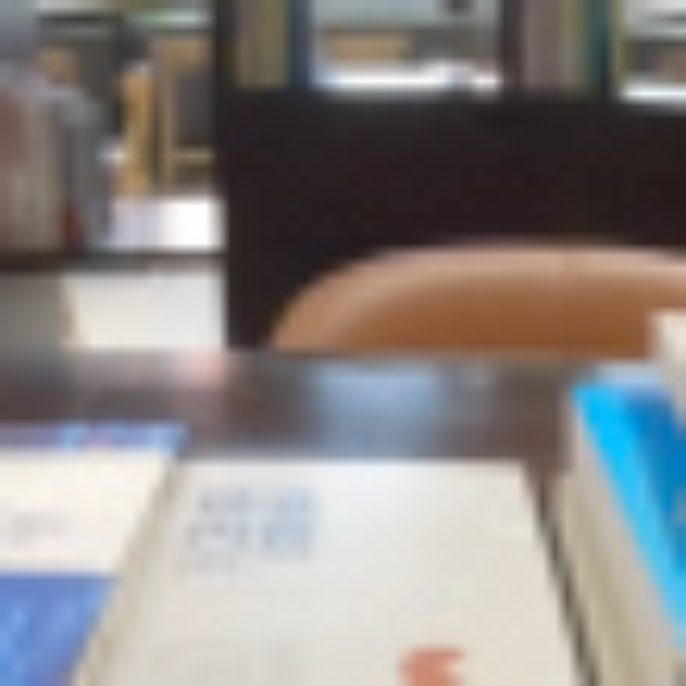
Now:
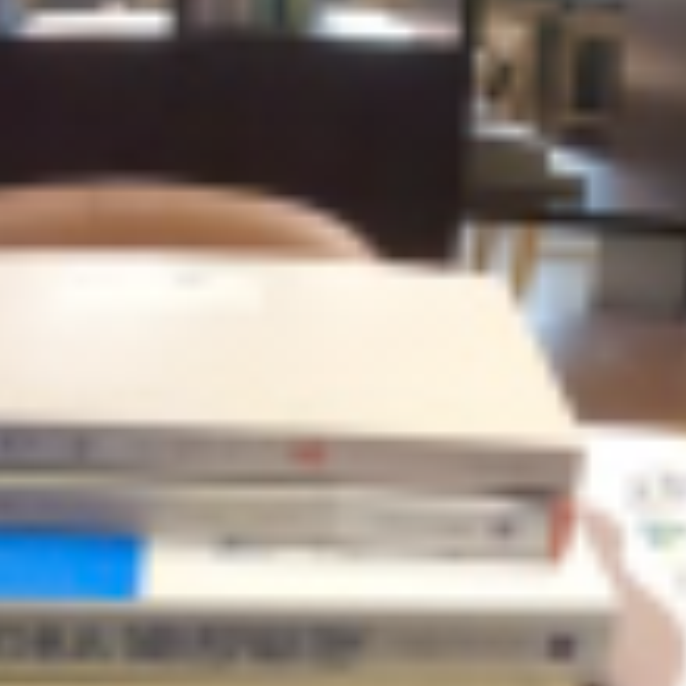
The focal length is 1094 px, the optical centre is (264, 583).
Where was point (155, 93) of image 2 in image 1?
[489, 154]
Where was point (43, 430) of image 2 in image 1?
out of view
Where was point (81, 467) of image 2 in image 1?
out of view
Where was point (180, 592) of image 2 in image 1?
out of view
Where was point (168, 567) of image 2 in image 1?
out of view
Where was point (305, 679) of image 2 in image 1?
out of view
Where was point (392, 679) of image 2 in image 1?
out of view
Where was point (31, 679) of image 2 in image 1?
out of view
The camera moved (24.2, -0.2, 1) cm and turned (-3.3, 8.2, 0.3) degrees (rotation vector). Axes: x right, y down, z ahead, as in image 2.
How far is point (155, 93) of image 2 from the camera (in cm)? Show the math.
Same point in image 1: (489, 154)
Lens distortion: too large to triangulate
Depth by eye ≈ 132.1 cm
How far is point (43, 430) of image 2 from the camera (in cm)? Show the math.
Same point in image 1: out of view, so can't triangulate
Depth by eye ≈ 31.5 cm
